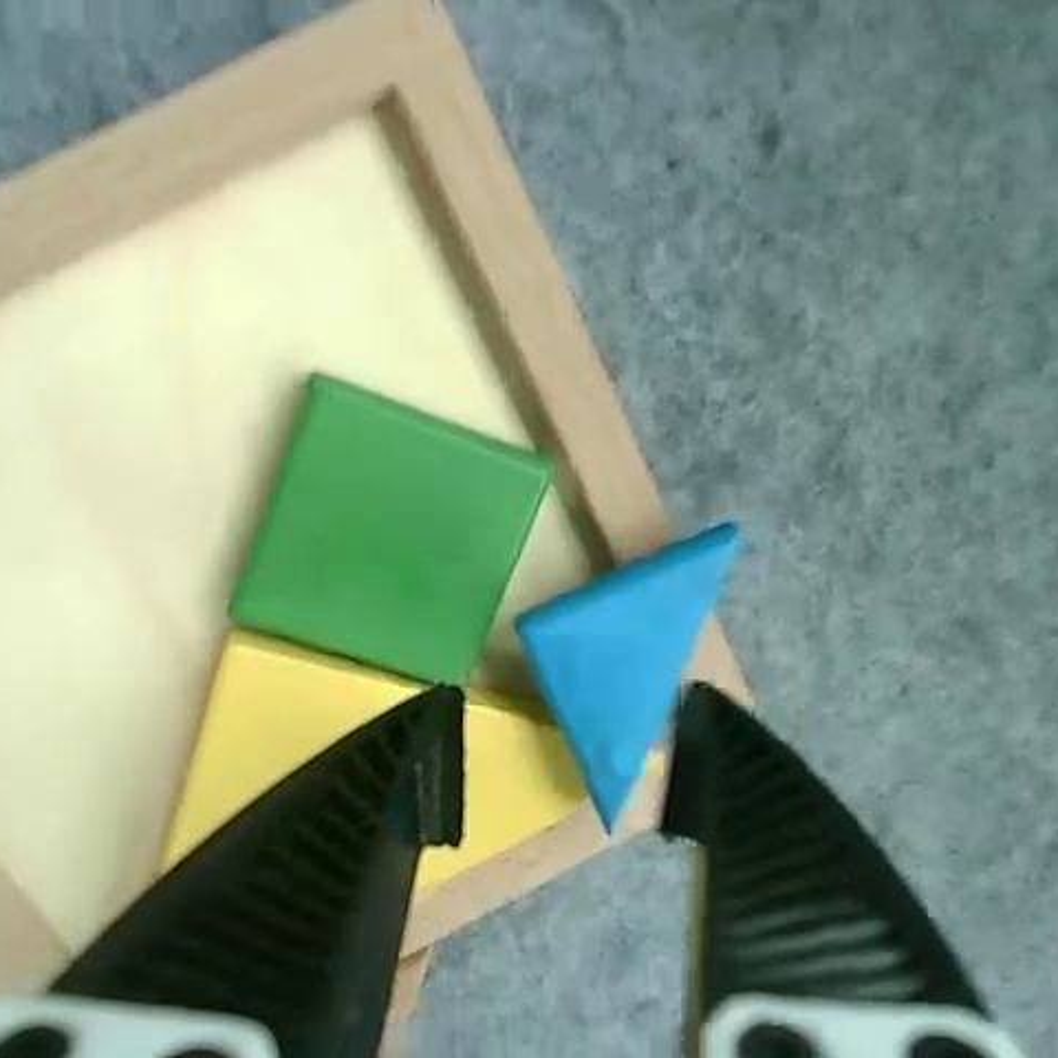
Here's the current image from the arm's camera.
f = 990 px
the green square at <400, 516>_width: 1.3 inches
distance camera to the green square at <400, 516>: 5.3 inches
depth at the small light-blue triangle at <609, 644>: 5.4 inches
